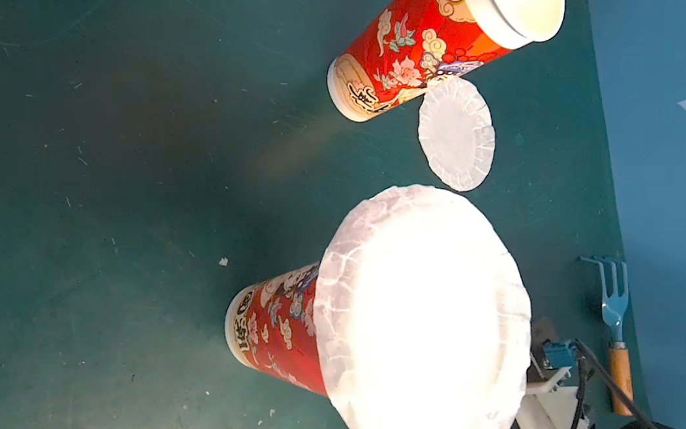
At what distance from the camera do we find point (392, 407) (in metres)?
0.17

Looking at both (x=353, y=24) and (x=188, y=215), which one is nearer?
(x=188, y=215)

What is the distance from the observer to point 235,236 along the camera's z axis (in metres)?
0.33

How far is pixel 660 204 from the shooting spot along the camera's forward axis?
0.70m

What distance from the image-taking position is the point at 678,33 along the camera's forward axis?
2.280ft

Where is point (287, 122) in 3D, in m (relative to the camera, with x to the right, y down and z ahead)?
(-0.049, -0.071, 0.368)

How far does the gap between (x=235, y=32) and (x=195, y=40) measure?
0.119ft

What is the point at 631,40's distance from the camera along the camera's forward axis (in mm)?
738

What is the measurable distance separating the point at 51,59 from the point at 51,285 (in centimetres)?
13.5

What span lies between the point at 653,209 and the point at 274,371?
0.68 meters

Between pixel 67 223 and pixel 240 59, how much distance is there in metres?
0.18

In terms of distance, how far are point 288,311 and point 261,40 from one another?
23.6 cm

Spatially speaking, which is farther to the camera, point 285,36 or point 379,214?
point 285,36

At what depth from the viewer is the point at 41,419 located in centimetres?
23.5

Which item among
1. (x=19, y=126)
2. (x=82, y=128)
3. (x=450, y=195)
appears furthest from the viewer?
(x=82, y=128)

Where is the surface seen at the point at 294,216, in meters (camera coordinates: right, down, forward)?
(-0.042, 0.003, 0.358)

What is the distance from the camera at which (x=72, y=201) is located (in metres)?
0.26

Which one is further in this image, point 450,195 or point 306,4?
point 306,4

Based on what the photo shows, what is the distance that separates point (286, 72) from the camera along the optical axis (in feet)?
1.23

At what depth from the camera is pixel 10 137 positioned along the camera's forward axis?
24.8 centimetres

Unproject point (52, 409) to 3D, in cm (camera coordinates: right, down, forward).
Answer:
(-17.2, 10.8, 23.9)

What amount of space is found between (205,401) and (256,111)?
0.21 metres

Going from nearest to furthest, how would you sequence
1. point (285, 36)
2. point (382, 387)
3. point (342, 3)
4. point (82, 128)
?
point (382, 387) → point (82, 128) → point (285, 36) → point (342, 3)
